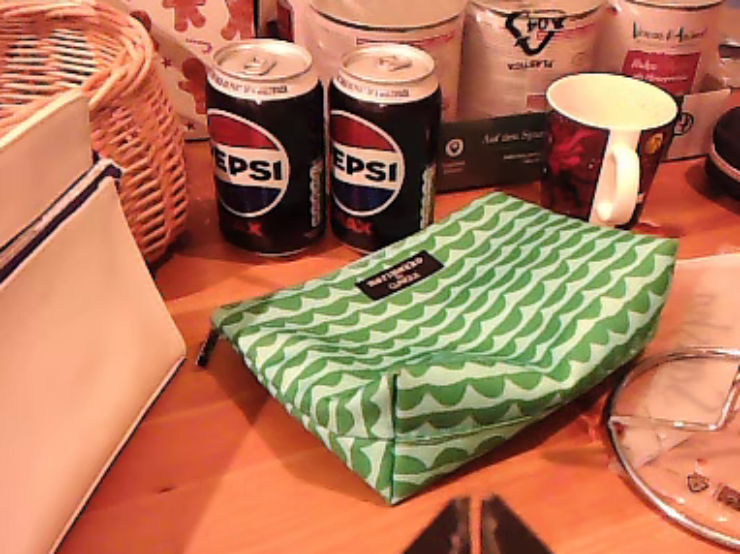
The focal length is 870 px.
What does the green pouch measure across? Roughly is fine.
22 cm
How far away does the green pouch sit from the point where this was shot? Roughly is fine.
46 cm
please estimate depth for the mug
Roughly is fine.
53 cm
